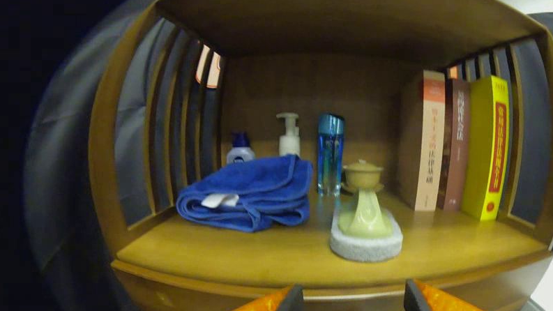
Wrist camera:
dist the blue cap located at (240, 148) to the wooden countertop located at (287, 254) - 32.5 centimeters
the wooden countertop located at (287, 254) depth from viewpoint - 20.7 centimeters
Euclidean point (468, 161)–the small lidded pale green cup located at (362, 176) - 20.1 centimeters
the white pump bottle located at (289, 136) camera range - 47.9 centimeters
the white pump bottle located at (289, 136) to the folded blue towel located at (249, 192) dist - 21.7 centimeters
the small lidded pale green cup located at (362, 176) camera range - 40.6 centimeters
